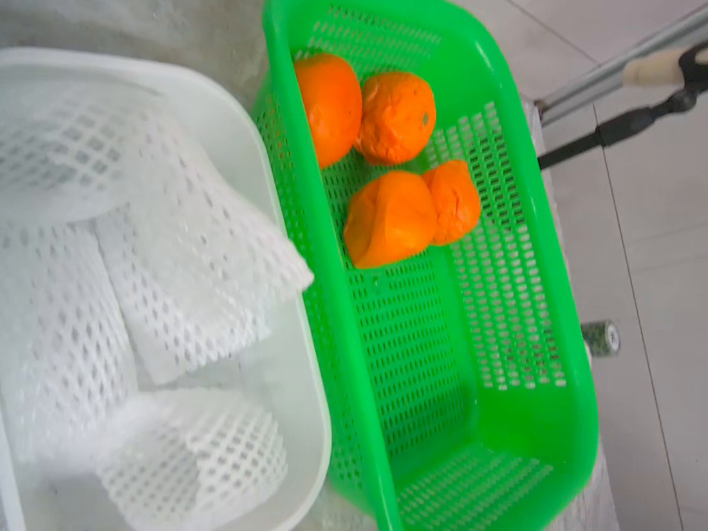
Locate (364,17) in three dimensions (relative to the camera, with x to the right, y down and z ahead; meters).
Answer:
(0.004, -0.163, 0.325)

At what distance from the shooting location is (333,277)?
9.43 inches

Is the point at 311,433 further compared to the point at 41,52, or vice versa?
the point at 311,433

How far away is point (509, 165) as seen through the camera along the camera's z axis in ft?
1.363

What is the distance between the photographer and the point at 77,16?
0.263 m

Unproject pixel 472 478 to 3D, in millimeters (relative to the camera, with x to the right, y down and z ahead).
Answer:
(94, 163, 358)

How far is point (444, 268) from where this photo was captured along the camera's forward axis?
452mm

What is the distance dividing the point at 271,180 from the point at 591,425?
1.067 ft

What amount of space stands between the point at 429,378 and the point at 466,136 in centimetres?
21.4

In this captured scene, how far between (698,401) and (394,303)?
1.548 ft

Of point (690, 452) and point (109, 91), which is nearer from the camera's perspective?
point (109, 91)

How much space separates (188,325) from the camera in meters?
0.213

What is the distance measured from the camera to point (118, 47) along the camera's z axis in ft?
0.910

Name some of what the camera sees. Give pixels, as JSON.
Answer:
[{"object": "loose nets", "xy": [113, 271]}]

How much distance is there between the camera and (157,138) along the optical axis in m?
0.191

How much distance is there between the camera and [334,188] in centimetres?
37.6

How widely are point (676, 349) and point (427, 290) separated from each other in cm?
40.8

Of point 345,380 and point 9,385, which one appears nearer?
point 9,385
